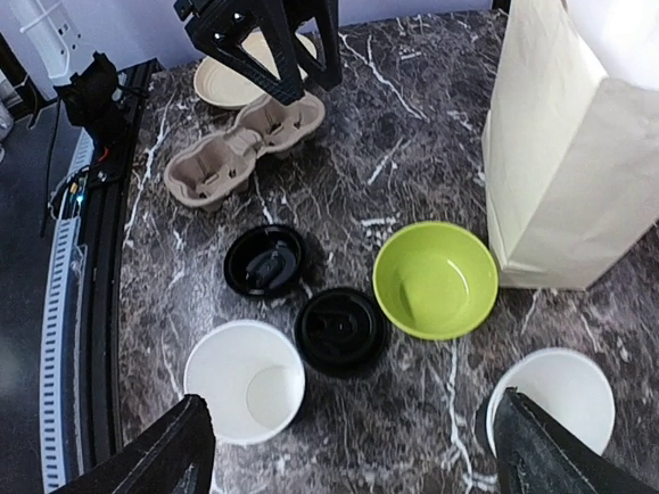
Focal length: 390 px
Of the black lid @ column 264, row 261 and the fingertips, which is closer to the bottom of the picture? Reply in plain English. The fingertips are nearer the bottom of the picture than the black lid @ column 264, row 261.
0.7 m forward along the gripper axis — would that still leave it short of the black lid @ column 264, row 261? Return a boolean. false
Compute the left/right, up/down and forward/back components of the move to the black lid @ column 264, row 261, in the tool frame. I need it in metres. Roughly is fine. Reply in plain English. Move the gripper 0.10 m left, 0.12 m down and 0.28 m forward.
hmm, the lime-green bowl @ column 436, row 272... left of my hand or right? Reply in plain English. I'd say right.
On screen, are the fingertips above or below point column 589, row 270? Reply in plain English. In the photo, the fingertips are below point column 589, row 270.
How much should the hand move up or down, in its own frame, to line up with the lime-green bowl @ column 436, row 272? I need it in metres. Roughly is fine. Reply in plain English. Go 0.12 m down.
